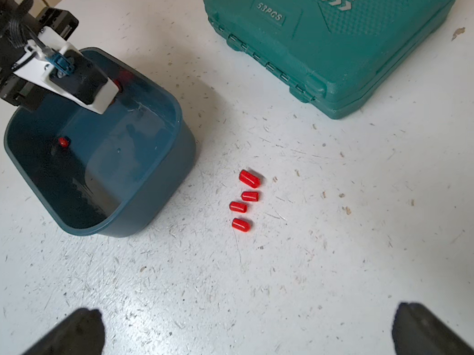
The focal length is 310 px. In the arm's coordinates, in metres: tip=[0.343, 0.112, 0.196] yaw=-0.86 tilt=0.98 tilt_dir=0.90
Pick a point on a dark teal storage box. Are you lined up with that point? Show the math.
Dark teal storage box: at (176, 150)
Spot straight below the gripper: (304, 329)
Offset right in the image ≈ -0.110 m
Offset up in the image ≈ 0.149 m
Image right, in the arm's axes = (cos(yaw), sin(yaw)) = (cos(-0.86), sin(-0.86)) = (0.652, -0.758)
Image up, in the arm's axes = (-sin(yaw), cos(yaw)) = (0.758, 0.652)
Move = offset right × image right + offset up × image up = -0.110 × (0.652, -0.758) + 0.149 × (0.758, 0.652) = (0.041, 0.181) m
Goal = tip + move = (0.343, 0.112) + (0.041, 0.181) = (0.384, 0.293) m
Length of the move = √(0.041² + 0.181²) = 0.186 m
Lined up (within 0.02 m)? 0.186 ≥ 0.02, so no
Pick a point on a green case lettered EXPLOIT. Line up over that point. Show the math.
Green case lettered EXPLOIT: at (331, 14)
Spot straight below the gripper: (304, 329)
Offset right in the image ≈ 0.057 m
Offset up in the image ≈ 0.272 m
Image right, in the arm's axes = (cos(yaw), sin(yaw)) = (cos(-0.86), sin(-0.86)) = (0.652, -0.758)
Image up, in the arm's axes = (-sin(yaw), cos(yaw)) = (0.758, 0.652)
Move = offset right × image right + offset up × image up = 0.057 × (0.652, -0.758) + 0.272 × (0.758, 0.652) = (0.243, 0.134) m
Goal = tip + move = (0.343, 0.112) + (0.243, 0.134) = (0.586, 0.246) m
Length of the move = √(0.243² + 0.134²) = 0.277 m
Lined up to begin with (within 0.02 m)? 0.277 ≥ 0.02, so no
